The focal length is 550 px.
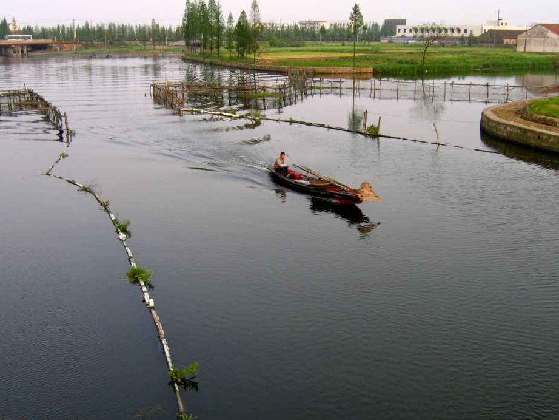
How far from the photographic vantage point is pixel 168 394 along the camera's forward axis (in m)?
14.7

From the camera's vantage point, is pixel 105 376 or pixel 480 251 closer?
pixel 105 376

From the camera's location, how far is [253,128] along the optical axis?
5118 centimetres

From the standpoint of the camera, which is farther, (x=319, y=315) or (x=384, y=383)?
(x=319, y=315)

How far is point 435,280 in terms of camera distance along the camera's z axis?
67.8ft

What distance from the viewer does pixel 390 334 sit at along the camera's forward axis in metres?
17.3

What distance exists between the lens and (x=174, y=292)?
20.0 metres

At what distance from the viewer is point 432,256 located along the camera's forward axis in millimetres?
22553

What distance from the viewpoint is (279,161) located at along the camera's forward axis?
3263 centimetres

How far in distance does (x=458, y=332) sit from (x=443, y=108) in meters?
49.9

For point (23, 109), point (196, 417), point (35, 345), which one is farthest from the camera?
point (23, 109)

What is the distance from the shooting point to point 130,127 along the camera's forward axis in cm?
5224

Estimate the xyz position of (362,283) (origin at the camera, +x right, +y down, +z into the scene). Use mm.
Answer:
(3077, 2737, 20600)

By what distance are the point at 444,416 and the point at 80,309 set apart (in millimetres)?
12144

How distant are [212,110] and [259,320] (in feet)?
149

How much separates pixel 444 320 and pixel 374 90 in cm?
6513

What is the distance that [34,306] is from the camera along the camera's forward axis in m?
19.2

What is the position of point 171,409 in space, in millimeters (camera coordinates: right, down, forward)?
(-2765, 5087, 14198)

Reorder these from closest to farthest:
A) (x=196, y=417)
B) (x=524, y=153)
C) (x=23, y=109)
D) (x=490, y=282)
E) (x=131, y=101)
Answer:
(x=196, y=417) < (x=490, y=282) < (x=524, y=153) < (x=23, y=109) < (x=131, y=101)

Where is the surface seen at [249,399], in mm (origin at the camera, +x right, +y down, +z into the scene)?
(-789, 4960, 14591)

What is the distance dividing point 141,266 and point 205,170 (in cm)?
1561

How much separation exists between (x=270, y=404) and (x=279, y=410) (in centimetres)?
32
